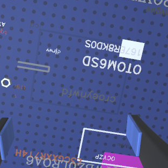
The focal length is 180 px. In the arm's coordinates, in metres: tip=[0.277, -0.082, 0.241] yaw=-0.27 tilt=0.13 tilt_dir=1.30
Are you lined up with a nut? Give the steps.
Nut: pixel (8, 80)
Going straight down, the gripper lands at: (69, 80)
Error right in the image ≈ -0.092 m
Error up in the image ≈ 0.004 m
Image right, in the arm's axes = (cos(yaw), sin(yaw)) = (cos(-0.27), sin(-0.27)) = (0.964, -0.267)
Image up, in the arm's axes = (-sin(yaw), cos(yaw)) = (0.267, 0.964)
Move = error right × image right + error up × image up = -0.092 × (0.964, -0.267) + 0.004 × (0.267, 0.964) = (-0.088, 0.028) m
Goal = tip + move = (0.277, -0.082) + (-0.088, 0.028) = (0.189, -0.054) m
Distance to move = √((-0.088)² + 0.028²) = 0.092 m
Lined up (within 0.02 m)? 0.092 ≥ 0.02, so no
